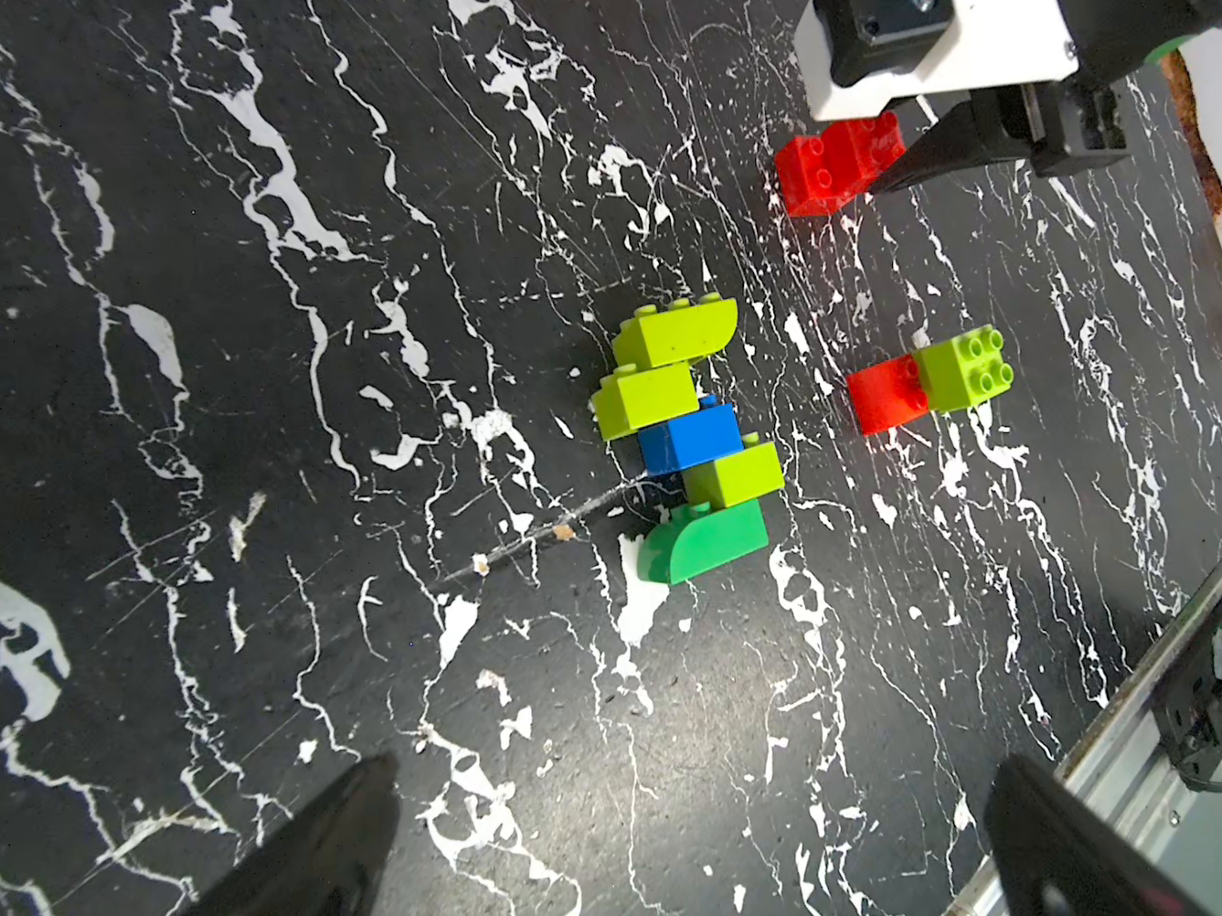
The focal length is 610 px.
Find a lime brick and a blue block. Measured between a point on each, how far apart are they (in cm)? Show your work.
Lime brick: at (738, 477), depth ≈ 24.8 cm
Blue block: at (702, 436), depth ≈ 24.2 cm
Difference in the image plane ≈ 2.1 cm
Depth difference = 24.8 - 24.2 = 0.6 cm
Distance = sqrt(difference in the image plane^2 + depth difference^2) = sqrt(2.1^2 + 0.6^2) = 2.2 cm
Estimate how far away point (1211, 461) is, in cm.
49.9
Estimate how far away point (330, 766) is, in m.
0.199
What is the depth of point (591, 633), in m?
0.243
